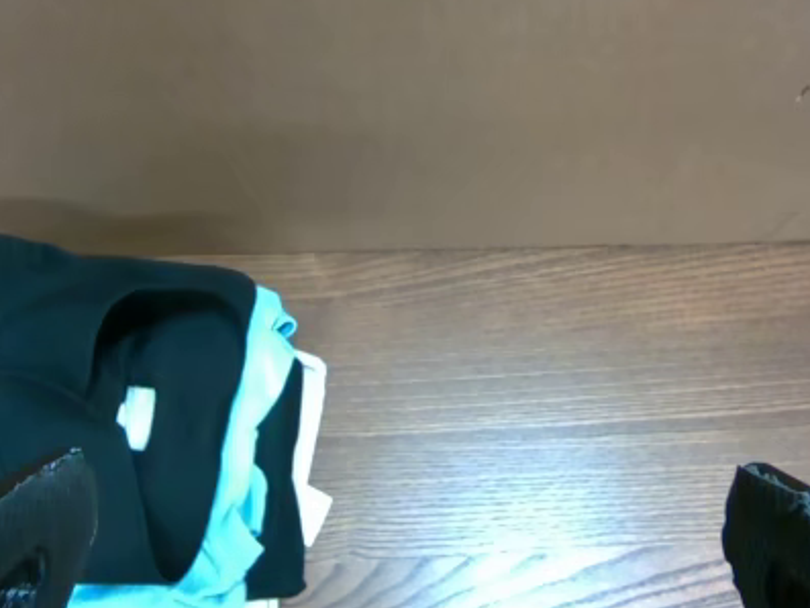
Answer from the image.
The black fabric near <7, 331> lies ahead of the gripper tips, along the gripper axis, by 21 centimetres.
Centering the tool tip on the black fabric near <7, 331> calls for a sideways translation of 21 centimetres left.
